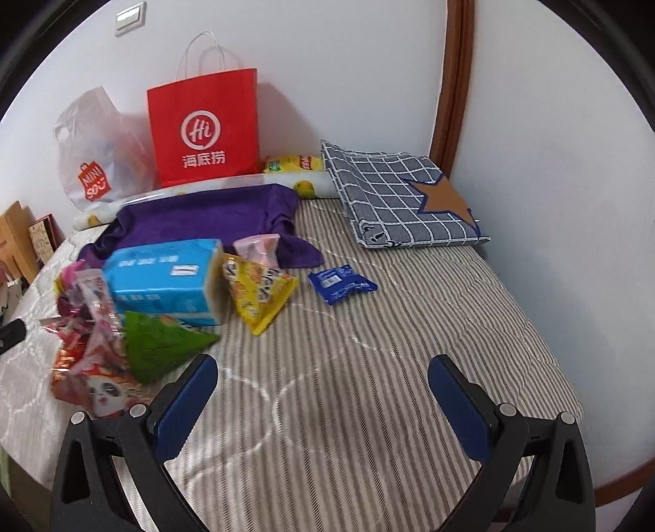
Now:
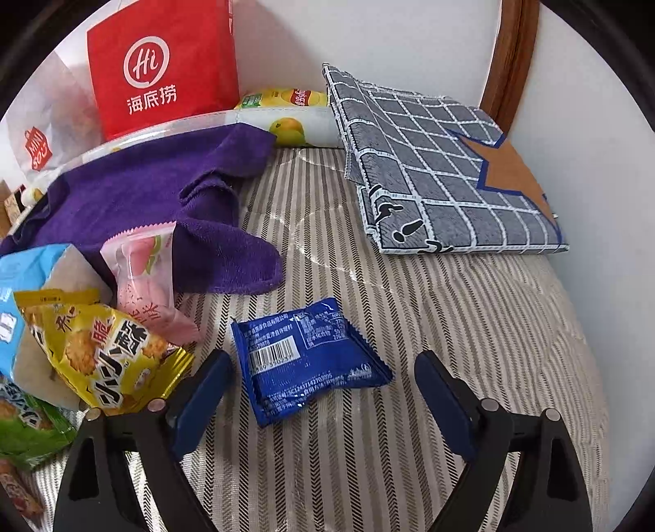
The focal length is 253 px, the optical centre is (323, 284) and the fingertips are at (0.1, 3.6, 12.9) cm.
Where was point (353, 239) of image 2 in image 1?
[351, 245]
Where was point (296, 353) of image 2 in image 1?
[339, 279]
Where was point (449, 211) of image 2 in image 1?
[398, 227]
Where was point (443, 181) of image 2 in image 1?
[396, 213]
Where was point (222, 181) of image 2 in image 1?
[287, 218]
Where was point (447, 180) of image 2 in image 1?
[398, 212]
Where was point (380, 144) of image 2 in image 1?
[361, 197]
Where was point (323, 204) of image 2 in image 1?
[334, 231]
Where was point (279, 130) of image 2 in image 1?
[299, 188]
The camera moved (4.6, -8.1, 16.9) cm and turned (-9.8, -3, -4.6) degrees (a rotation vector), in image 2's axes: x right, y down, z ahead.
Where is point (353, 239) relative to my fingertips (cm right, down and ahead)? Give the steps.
Match in image 1: (351, 245)
Lens distortion: small
With the camera's turn undone = (351, 245) rotated by (9.8, 3, 4.6) degrees = (371, 202)
Parallax in y = 202 - 239 = -37 px
Pixels from centre = 202 - 284 = -82 px
Depth = (focal length * move down - pixels from centre * move ahead) / parallax = (253 * (-8.1) - (-82) * 16.9) / (-37) = (-2049.3 - (-1385.8)) / (-37) = -663.5 / (-37) = 17.9 cm
Right of the camera = (x - centre x) * depth / focal length = (353 - 323) * 17.9 / 253 = 2.1 cm
Down from the camera = (y - centre y) * depth / focal length = (239 - 284) * 17.9 / 253 = -3.2 cm
From the fingertips = (right, down, depth) - fingertips = (2.1, -3.2, 17.9) - (0.1, 3.6, 12.9) = (2.0, -6.8, 5.0) cm
Would the fingertips close on that exact spot? no
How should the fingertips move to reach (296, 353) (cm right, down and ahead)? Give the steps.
Match in image 1: (339, 279)
Lens distortion: small
With the camera's turn undone = (339, 279) rotated by (9.8, 3, 4.6) degrees = (355, 237)
Parallax in y = 237 - 353 = -116 px
Pixels from centre = 237 - 284 = -47 px
Depth = (focal length * move down - pixels from centre * move ahead) / parallax = (253 * (-8.1) - (-47) * 16.9) / (-116) = (-2049.3 - (-794.3)) / (-116) = -1255 / (-116) = 10.8 cm
Right of the camera = (x - centre x) * depth / focal length = (296 - 323) * 10.8 / 253 = -1.2 cm
Down from the camera = (y - centre y) * depth / focal length = (353 - 284) * 10.8 / 253 = 2.9 cm
From the fingertips = (right, down, depth) - fingertips = (-1.2, 2.9, 10.8) - (0.1, 3.6, 12.9) = (-1.3, -0.7, -2.1) cm
Would the fingertips close on that exact spot? maybe
